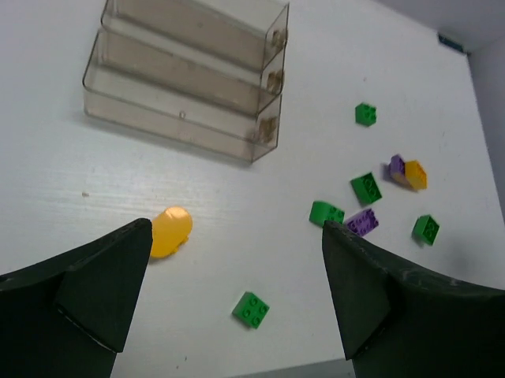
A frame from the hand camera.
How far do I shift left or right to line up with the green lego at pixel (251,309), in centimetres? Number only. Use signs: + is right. 1.1
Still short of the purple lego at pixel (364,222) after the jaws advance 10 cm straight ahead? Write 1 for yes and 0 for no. 1
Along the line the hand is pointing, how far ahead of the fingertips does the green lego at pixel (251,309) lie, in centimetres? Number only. 4.6
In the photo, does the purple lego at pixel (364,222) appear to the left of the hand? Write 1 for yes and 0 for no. 0
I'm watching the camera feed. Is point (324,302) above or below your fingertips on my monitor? below
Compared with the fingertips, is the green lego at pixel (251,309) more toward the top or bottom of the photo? bottom
